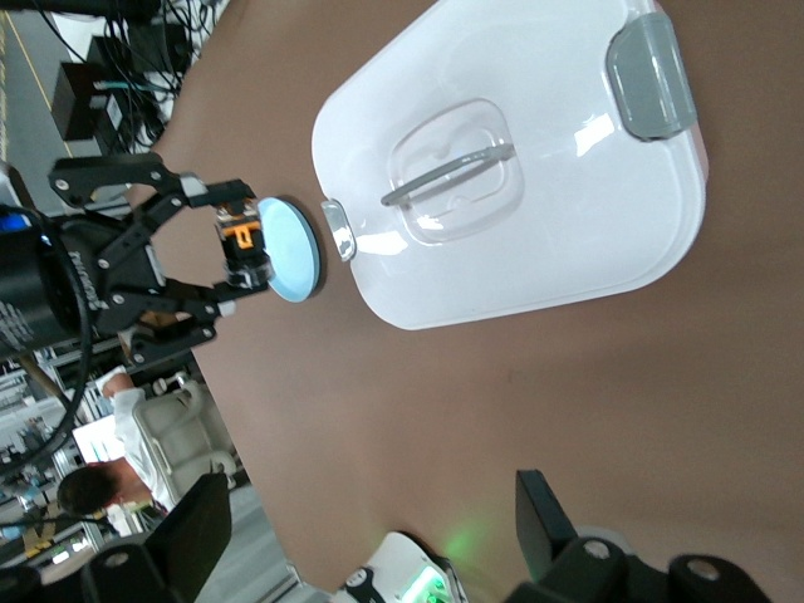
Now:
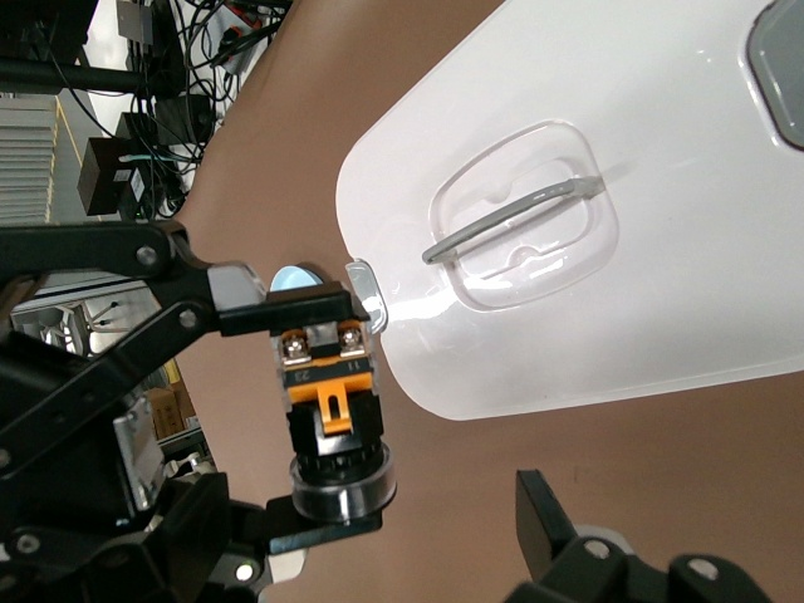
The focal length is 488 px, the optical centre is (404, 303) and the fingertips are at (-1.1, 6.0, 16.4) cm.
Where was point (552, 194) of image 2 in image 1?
[475, 158]
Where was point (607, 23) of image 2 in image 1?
[519, 25]
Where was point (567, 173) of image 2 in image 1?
[489, 140]
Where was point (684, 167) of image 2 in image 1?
[566, 142]
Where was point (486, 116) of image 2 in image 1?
[432, 88]
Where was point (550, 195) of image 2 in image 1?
[474, 159]
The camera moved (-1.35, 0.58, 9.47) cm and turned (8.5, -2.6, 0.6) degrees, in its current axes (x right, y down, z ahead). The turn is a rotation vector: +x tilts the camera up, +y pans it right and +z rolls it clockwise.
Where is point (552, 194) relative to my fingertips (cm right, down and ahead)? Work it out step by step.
In image 1: (475, 158)
Lens distortion: small
Without the rotation = (475, 158) rotated by (-8.5, 2.6, -0.6) degrees = (494, 232)
Parallax in x = 494 − 552 = -58 px
Pixels from centre = 494 − 404 = 90 px
Depth = (focal length × move right − pixels from centre × move ahead) / parallax = (488 × (-1.35) − 90 × 9.47) / (-58) = (-658.8 − 852.3) / (-58) = -1511.1 / (-58) = 26.1 cm
Right of the camera = (x − centre x) × depth / focal length = (552 − 404) × 26.1 / 488 = 7.9 cm
Down from the camera = (y − centre y) × depth / focal length = (194 − 303) × 26.1 / 488 = -5.8 cm
Offset = (right, down, depth) − fingertips = (7.9, -5.8, 26.1) − (-1.1, 6.0, 16.4) = (9.0, -11.8, 9.7) cm
Between the fingers? no
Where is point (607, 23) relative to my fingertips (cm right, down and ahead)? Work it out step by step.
In image 1: (519, 25)
Lens distortion: small
Without the rotation = (519, 25) rotated by (-8.5, 2.6, -0.6) degrees = (531, 110)
Parallax in y = 110 − 23 = 87 px
Pixels from centre = 110 − 303 = -193 px
Depth = (focal length × move down − pixels from centre × move ahead) / parallax = (488 × 0.58 − (-193) × 9.47) / 87 = (283.04 − (-1827.71)) / 87 = 2110.75 / 87 = 24.3 cm
Right of the camera ≈ 10.2 cm
Down from the camera ≈ -14.2 cm
Offset = (right, down, depth) − fingertips = (10.2, -14.2, 24.3) − (-1.1, 6.0, 16.4) = (11.3, -20.2, 7.9) cm
Between the fingers? no
